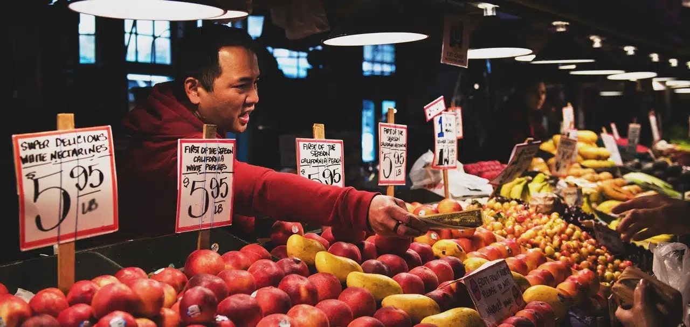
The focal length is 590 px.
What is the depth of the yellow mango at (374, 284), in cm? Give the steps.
Edge pixels: (351, 272), (398, 294)
Real size ~ 19.3 cm
Apparent size = sqrt((398 - 351)**2 + (294 - 272)**2) = 52 px
Distance from the camera = focal length * real size / apparent size = 590 * 19.3 / 52 = 219.0 cm
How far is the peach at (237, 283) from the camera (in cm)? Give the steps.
Edge pixels: (218, 276), (253, 275)
Real size ~ 11.4 cm
Apparent size = sqrt((253 - 218)**2 + (276 - 275)**2) = 35 px
Distance from the camera = focal length * real size / apparent size = 590 * 11.4 / 35 = 192.2 cm
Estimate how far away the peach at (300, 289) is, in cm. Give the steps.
Edge pixels: (278, 288), (317, 288)
Real size ~ 12.9 cm
Apparent size = 317 - 278 = 39 px
Distance from the camera = focal length * real size / apparent size = 590 * 12.9 / 39 = 195.2 cm
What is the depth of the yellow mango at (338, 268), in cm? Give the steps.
Edge pixels: (316, 253), (362, 272)
Real size ~ 19.0 cm
Apparent size = sqrt((362 - 316)**2 + (272 - 253)**2) = 50 px
Distance from the camera = focal length * real size / apparent size = 590 * 19.0 / 50 = 224.2 cm
